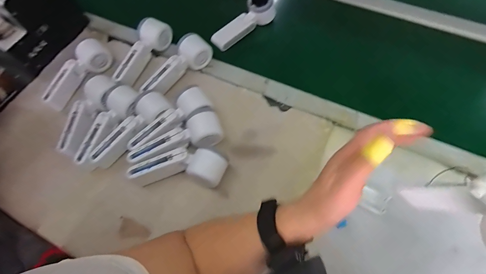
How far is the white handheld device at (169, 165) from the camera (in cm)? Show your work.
Opposite edges: (129, 167), (226, 170)
Actual size ≈ 16.6 cm
Size in pixels = √((226 - 129)² + (170 - 167)²) = 97 px
Focal length ≈ 280 px
Distance = focal length × actual size / size in pixels = 280 × 16.6 / 97 = 47.9 cm
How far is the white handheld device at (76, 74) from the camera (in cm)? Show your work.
Opposite edges: (46, 103), (104, 45)
Actual size ≈ 16.8 cm
Size in pixels = √((104 - 46)² + (103 - 45)²) = 82 px
Distance = focal length × actual size / size in pixels = 280 × 16.8 / 82 = 57.4 cm
